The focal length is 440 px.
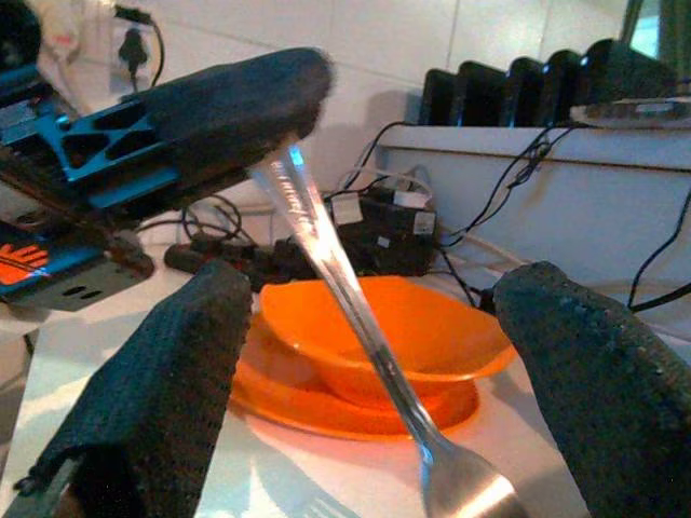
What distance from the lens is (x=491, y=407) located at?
0.346 metres

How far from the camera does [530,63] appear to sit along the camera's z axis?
0.636 meters

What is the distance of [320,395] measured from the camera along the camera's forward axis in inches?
12.62

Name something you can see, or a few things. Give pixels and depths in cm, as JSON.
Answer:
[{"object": "fork", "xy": [362, 313], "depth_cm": 13.8}]

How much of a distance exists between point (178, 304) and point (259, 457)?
0.715 ft

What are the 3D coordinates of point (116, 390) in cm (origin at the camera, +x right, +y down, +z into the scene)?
(-3.2, 1.9, 6.0)

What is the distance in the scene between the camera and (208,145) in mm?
128

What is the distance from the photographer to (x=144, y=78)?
24.51 inches

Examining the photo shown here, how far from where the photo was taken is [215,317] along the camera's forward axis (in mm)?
79

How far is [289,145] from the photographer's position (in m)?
0.141

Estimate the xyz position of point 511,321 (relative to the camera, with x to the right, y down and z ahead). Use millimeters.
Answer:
(38, 15, 98)

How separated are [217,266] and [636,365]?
8.5 cm

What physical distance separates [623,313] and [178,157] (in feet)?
0.381

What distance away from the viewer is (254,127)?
0.131m

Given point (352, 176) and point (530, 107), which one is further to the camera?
point (352, 176)

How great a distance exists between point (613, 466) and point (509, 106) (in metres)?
0.676

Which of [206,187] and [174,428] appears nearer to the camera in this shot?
[174,428]

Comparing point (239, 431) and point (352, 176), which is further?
point (352, 176)
